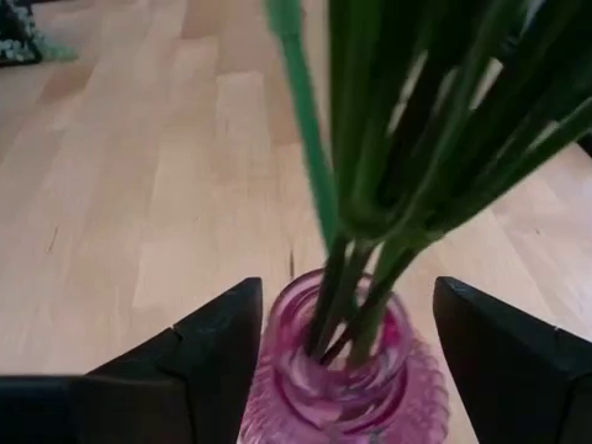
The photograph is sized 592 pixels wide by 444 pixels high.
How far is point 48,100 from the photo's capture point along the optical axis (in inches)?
16.37

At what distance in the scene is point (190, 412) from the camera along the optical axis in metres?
0.060

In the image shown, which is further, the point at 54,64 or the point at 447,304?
the point at 54,64

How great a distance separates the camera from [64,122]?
1.259 feet

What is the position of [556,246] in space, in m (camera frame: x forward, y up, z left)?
(0.242, -0.015, -0.161)

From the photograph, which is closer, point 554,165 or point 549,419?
point 549,419

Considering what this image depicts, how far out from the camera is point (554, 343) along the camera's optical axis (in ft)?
0.216

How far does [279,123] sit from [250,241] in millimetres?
132

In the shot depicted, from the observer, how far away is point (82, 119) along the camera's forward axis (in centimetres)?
38.6

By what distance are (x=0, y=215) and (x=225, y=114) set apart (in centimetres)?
19.6

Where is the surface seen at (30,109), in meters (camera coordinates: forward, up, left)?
(0.407, 0.114, 0.269)

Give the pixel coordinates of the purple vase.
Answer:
(337,371)

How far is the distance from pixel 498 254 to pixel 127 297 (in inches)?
9.01

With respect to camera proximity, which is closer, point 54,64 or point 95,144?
point 95,144

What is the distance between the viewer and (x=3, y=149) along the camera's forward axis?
363 mm

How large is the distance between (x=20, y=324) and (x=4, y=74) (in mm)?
367

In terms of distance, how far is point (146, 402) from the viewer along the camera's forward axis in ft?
0.157

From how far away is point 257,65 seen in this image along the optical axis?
1.400 feet
